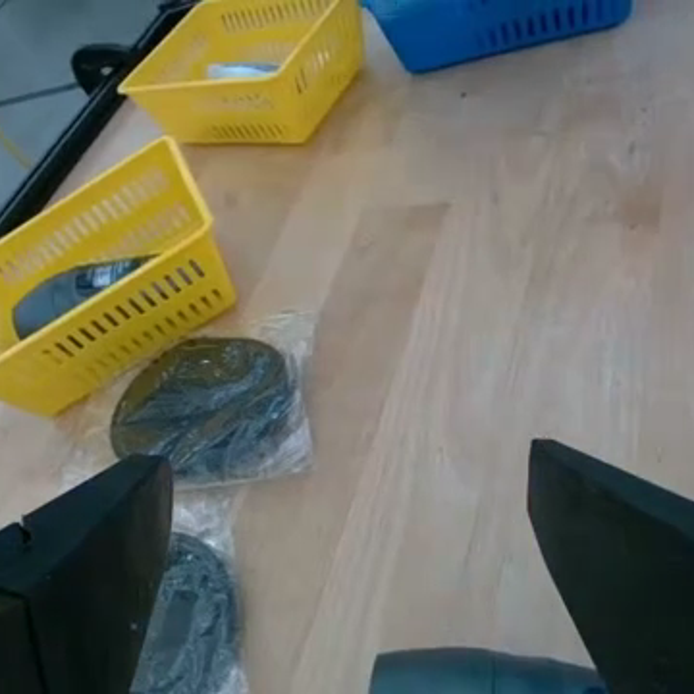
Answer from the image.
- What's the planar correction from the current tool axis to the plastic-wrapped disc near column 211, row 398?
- left: 4.6 cm, then down: 6.5 cm
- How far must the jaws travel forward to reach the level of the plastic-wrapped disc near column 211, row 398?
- roughly 17.4 cm
